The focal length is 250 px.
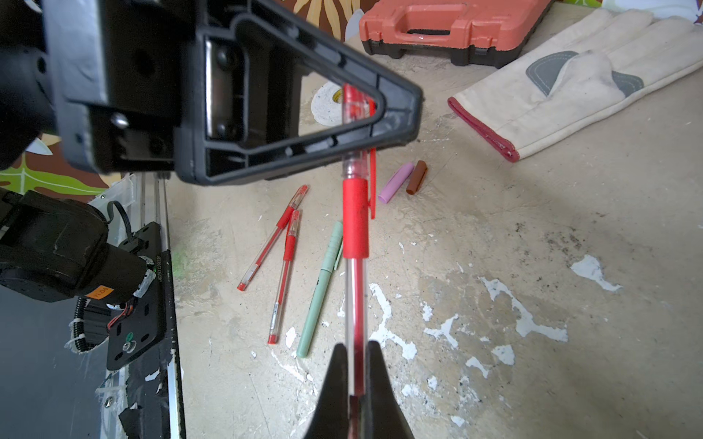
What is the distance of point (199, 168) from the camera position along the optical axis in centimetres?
8.9

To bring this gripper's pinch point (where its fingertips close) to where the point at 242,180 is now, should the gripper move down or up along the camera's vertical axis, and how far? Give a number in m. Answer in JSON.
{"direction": "up", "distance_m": 0.064}

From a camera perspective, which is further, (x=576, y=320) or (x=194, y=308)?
(x=194, y=308)

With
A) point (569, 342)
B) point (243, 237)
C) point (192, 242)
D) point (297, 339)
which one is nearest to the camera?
point (569, 342)

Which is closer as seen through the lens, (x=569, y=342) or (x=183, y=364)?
(x=569, y=342)

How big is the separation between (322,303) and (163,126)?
20.8 centimetres

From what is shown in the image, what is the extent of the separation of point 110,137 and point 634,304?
31.7cm

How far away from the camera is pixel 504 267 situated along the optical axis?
0.731 ft

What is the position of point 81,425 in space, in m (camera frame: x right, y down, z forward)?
(-0.293, 0.210, 0.269)

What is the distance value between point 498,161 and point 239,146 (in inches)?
11.16

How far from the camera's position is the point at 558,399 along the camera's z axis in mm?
172

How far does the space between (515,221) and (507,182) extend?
0.150 ft

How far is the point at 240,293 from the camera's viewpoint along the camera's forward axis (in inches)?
11.68

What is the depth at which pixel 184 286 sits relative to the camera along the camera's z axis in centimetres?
32.8

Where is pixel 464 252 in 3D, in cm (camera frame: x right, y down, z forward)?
(11.1, 3.0, 24.1)

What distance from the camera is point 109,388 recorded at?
281mm

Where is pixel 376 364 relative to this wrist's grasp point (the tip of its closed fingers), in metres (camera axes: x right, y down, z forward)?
(0.008, -0.006, -0.014)

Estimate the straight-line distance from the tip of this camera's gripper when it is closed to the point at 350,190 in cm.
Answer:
6.1

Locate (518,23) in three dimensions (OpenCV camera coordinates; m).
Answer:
(0.208, -0.226, 0.305)

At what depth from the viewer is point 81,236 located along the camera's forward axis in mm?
267

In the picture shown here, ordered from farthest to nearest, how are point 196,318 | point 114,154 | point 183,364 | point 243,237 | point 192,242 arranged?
1. point 192,242
2. point 243,237
3. point 196,318
4. point 183,364
5. point 114,154

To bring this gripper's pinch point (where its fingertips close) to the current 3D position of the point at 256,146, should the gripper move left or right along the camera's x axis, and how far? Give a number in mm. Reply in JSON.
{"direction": "left", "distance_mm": 37}

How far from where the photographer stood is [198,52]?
8.1cm

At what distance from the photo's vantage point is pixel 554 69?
304mm

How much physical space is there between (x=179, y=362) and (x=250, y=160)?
0.298 meters

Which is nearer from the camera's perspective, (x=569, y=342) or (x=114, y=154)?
(x=114, y=154)

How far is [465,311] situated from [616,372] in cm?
9.8
